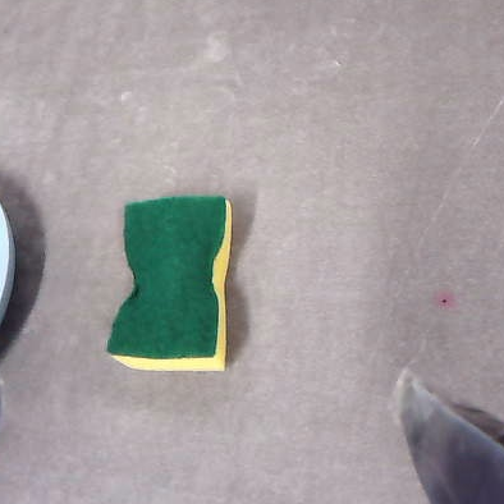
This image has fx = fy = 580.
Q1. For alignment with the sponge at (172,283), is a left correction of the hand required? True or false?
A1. true

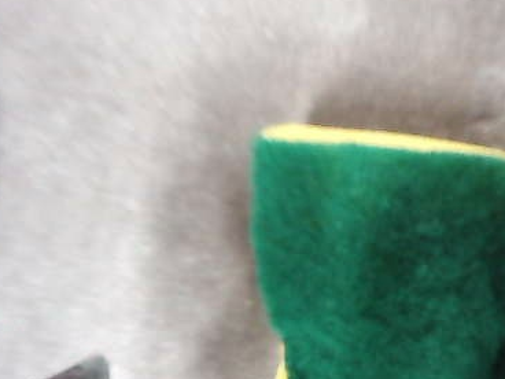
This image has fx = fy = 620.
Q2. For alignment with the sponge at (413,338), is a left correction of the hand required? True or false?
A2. false

